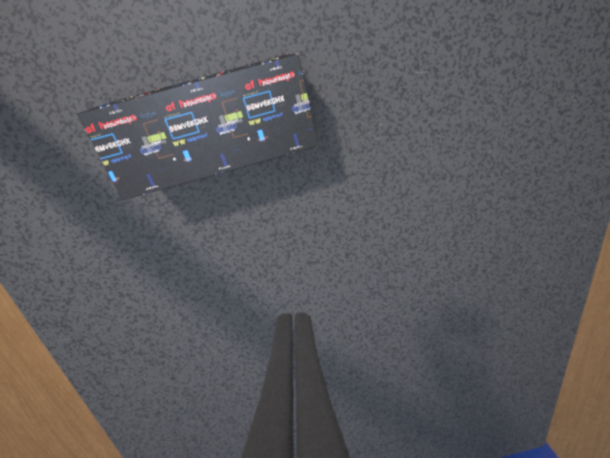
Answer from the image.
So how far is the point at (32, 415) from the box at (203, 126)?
about 212.4cm
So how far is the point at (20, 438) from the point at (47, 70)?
about 221.1cm
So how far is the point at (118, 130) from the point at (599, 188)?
about 65.8cm
